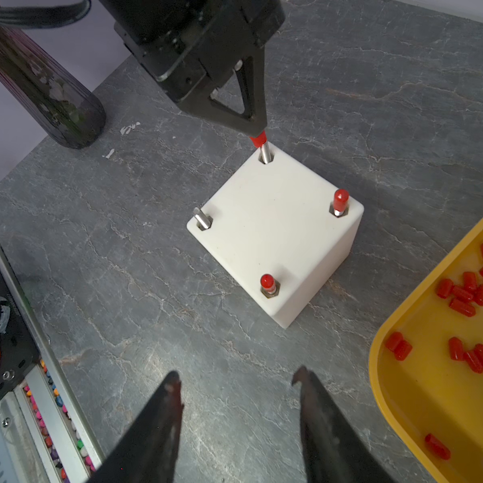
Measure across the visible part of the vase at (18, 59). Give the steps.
Real size: about 7.1 cm
Endpoints: (1, 81), (34, 42)
Size in pixels = sqrt((34 - 1)^2 + (81 - 42)^2) = 51 px
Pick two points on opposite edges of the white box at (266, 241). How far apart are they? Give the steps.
Real size: about 10.6 cm
Endpoints: (234, 278), (323, 178)
Size in pixels = sqrt((323 - 234)^2 + (278 - 178)^2) = 134 px
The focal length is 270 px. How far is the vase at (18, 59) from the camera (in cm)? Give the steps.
Depth = focal length * real size / size in pixels = 270 * 7.1 / 51 = 37.6 cm
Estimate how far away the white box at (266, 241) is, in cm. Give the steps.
Depth = focal length * real size / size in pixels = 270 * 10.6 / 134 = 21.4 cm
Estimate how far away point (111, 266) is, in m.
0.38
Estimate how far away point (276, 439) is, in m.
0.26
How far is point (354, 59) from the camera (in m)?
0.41
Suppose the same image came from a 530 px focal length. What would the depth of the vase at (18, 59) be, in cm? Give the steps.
Depth = focal length * real size / size in pixels = 530 * 7.1 / 51 = 73.8 cm
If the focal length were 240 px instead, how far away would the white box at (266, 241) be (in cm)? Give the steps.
Depth = focal length * real size / size in pixels = 240 * 10.6 / 134 = 19.0 cm
